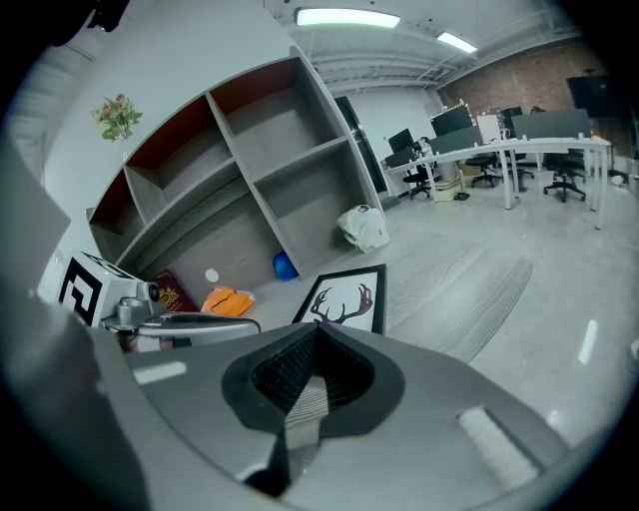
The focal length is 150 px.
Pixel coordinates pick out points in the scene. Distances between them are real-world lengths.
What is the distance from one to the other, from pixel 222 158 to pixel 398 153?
10.147 feet

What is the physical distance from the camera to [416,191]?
114.12 inches

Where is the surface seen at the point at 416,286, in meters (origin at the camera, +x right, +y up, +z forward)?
(0.148, -0.057, 0.204)

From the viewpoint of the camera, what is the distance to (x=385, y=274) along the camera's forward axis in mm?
250

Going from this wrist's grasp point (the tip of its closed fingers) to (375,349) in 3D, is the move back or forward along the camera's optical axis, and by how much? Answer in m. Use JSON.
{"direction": "back", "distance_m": 0.045}

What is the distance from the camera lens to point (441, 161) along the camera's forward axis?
1.64 meters

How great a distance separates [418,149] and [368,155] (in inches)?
46.38

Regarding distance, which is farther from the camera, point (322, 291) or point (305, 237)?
point (305, 237)

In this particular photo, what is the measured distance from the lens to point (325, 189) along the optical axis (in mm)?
455

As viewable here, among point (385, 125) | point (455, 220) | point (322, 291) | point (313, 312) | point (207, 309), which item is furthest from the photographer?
point (385, 125)

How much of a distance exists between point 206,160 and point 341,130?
1.322 feet

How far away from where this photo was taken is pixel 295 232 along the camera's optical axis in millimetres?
474

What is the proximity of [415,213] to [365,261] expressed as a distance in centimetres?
247.5

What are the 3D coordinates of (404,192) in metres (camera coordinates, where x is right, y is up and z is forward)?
(2.026, 1.380, 3.206)

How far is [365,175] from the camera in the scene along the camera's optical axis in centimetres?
34.1

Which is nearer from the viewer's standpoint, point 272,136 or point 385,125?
point 272,136

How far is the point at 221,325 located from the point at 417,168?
3635 millimetres

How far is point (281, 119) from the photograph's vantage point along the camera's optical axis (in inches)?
14.40

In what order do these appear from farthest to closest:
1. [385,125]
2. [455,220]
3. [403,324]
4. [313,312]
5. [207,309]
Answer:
[385,125] > [455,220] > [207,309] > [313,312] > [403,324]

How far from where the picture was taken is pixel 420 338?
13.8cm

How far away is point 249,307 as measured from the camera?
1.241ft

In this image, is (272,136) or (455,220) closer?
(272,136)

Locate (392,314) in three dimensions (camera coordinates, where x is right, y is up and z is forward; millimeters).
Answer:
(99, -89, 185)

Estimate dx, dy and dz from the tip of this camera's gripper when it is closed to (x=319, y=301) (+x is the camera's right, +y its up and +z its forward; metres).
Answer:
(0.007, -0.042, 0.160)

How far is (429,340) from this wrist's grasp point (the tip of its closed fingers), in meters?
0.14

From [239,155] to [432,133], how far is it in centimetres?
495.6

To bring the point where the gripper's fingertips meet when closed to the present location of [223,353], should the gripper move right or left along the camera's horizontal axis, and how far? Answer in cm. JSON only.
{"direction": "left", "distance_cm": 3.3}
